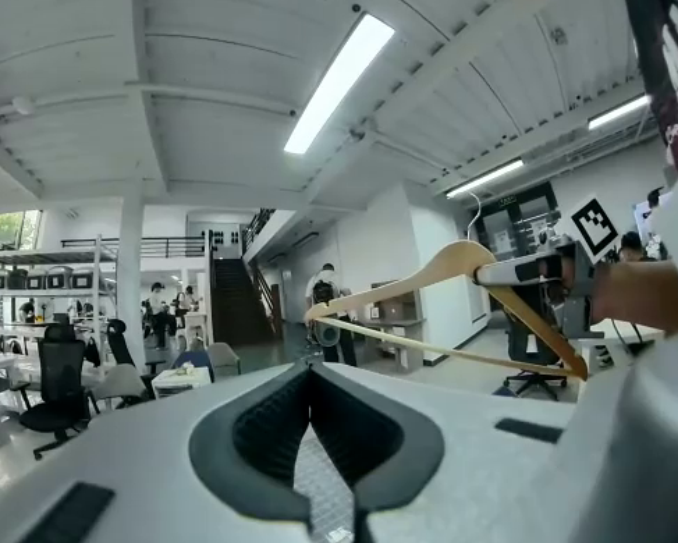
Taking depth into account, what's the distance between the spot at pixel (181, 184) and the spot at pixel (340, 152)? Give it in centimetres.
205.0 centimetres.
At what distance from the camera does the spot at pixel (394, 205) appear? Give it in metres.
3.234 metres.
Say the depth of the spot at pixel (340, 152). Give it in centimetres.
223.6 centimetres.
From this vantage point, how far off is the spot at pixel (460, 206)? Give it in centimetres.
416.8 centimetres.
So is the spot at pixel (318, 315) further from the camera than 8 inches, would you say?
Yes.
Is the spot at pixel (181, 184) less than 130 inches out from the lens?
Yes.
